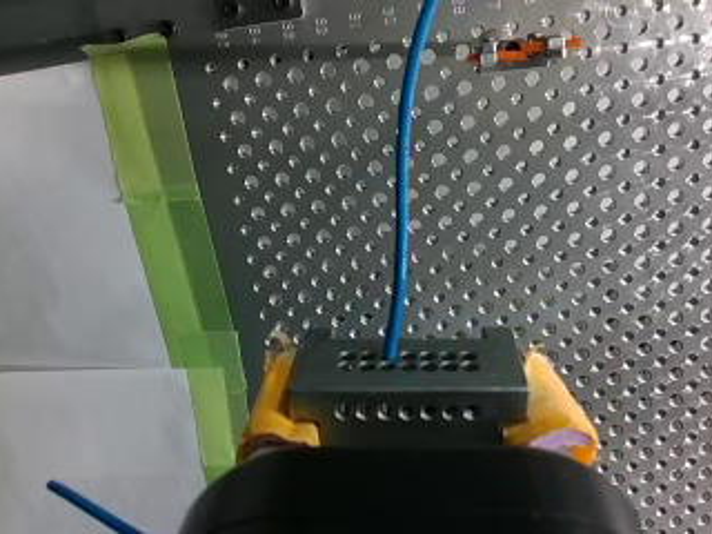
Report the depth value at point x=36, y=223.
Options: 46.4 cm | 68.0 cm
46.4 cm
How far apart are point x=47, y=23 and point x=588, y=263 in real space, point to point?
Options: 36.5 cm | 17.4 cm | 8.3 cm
36.5 cm
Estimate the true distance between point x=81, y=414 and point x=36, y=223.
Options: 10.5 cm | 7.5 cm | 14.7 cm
14.7 cm
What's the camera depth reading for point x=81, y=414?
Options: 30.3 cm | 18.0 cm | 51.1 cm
51.1 cm
